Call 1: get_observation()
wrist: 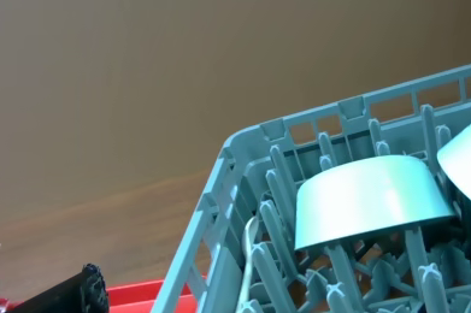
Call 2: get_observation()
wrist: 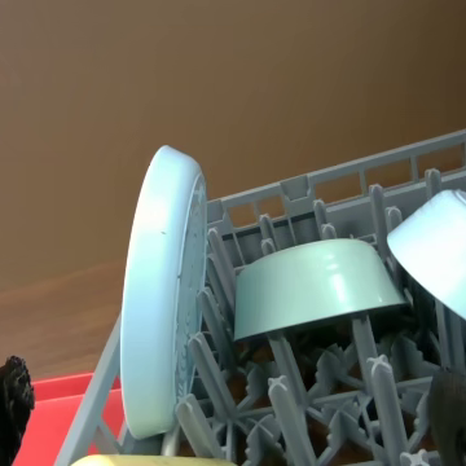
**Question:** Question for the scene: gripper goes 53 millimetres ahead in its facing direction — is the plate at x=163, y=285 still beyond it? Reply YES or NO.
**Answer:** YES

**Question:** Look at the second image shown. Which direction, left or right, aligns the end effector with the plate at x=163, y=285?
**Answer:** left

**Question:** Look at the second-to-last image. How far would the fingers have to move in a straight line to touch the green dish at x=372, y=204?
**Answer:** 164 millimetres

